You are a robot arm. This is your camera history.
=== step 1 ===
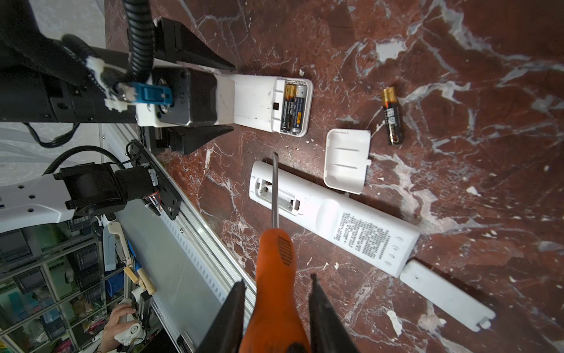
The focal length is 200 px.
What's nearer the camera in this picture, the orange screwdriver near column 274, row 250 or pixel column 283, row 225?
the orange screwdriver near column 274, row 250

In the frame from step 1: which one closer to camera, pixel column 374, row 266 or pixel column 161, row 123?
pixel column 161, row 123

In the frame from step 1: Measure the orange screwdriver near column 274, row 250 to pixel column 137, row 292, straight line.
90.4 cm

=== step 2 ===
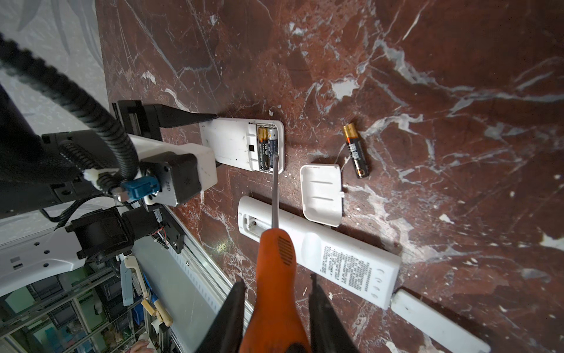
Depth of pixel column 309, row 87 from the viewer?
18.1 cm

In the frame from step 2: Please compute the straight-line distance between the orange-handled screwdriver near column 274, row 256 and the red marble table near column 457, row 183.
13.5 cm

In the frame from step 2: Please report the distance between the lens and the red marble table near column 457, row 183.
13.5 cm

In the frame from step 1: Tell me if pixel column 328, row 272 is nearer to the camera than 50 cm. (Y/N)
Y

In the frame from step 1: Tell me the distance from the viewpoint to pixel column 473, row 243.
15.5 cm

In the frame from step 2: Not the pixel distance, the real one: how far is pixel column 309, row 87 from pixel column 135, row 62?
36.1 cm

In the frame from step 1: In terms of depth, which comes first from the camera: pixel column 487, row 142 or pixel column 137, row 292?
pixel column 487, row 142

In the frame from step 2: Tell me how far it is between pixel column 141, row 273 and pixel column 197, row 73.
72.6 cm

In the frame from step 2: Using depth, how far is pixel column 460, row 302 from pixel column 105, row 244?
49.9 cm

